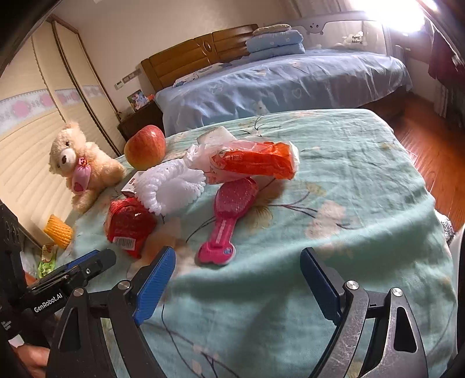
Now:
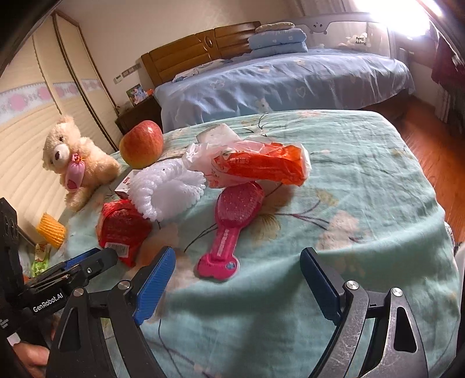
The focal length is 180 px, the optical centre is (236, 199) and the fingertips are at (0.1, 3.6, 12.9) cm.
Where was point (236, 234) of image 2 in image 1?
[233, 224]
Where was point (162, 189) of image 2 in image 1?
[166, 187]
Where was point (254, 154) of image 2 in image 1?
[247, 152]
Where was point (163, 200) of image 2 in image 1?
[166, 197]
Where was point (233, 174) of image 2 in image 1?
[229, 170]
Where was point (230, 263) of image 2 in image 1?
[227, 249]
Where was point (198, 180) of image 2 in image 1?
[198, 178]
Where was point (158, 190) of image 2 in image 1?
[162, 187]
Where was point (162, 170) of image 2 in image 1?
[165, 169]
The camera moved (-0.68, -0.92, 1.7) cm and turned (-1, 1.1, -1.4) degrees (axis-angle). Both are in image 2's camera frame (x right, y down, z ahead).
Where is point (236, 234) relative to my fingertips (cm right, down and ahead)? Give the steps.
In image 1: (233, 224)
Lens distortion: small
Corrected for the turn = (233, 224) rotated by (1, -1.1, 1.4) degrees = (229, 221)
Disparity in y = 221 - 234 = -13 px
Pixels from centre = 221 - 199 = 22 px
Depth = (focal length * move down - pixels from centre * move ahead) / disparity = (180 * (-0.92) - 22 * 1.7) / (-13) = (-165.6 - 37.4) / (-13) = -203 / (-13) = 15.6 cm
Right of the camera = (x - centre x) * depth / focal length = (236 - 236) * 15.6 / 180 = 0.0 cm
Down from the camera = (y - centre y) * depth / focal length = (234 - 199) * 15.6 / 180 = 3.0 cm
Offset = (right, down, depth) - fingertips = (0.0, 3.0, 15.6) - (0.1, 3.6, 12.9) = (-0.1, -0.6, 2.7) cm
Between the fingers? no
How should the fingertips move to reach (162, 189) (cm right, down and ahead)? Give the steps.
In image 1: (166, 187)
Lens distortion: small
Corrected for the turn = (166, 187) rotated by (1, -1.1, 1.4) degrees = (162, 182)
Disparity in y = 182 - 189 = -7 px, too small to triangulate
Depth ~ 15.4 cm
Right of the camera ~ -6.7 cm
Down from the camera ~ -0.9 cm
Offset = (right, down, depth) - fingertips = (-6.7, -0.9, 15.4) - (0.1, 3.6, 12.9) = (-6.8, -4.5, 2.5) cm
Between the fingers? no
